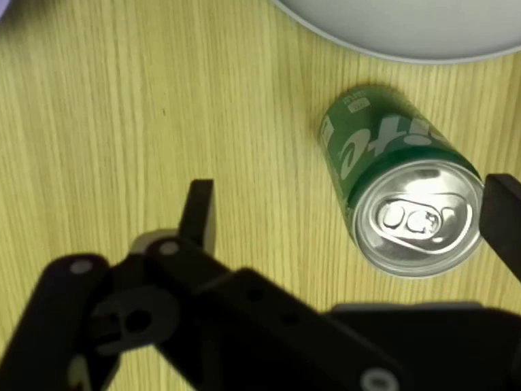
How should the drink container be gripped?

Gently around its sides, without squeezing hard.

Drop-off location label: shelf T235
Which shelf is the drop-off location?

Shelf T235

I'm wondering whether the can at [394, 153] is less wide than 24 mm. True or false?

false

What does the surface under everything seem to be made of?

It seems to be wood or a wood-look laminate.

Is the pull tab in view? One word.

Yes

